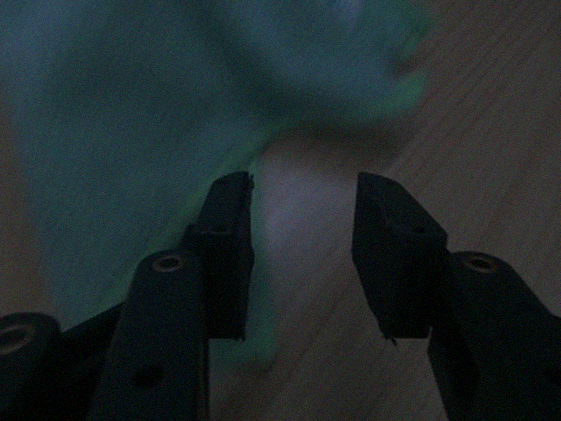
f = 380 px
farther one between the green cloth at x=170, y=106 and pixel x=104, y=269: green cloth at x=170, y=106
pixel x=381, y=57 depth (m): 0.17
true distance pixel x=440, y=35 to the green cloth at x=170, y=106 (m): 0.14
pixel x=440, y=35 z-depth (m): 0.19
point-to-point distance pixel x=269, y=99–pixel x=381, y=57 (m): 0.06
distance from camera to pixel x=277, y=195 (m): 0.14
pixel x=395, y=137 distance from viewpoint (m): 0.16
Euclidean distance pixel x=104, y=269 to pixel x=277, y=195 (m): 0.06
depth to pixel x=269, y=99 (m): 0.16
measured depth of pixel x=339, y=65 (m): 0.16
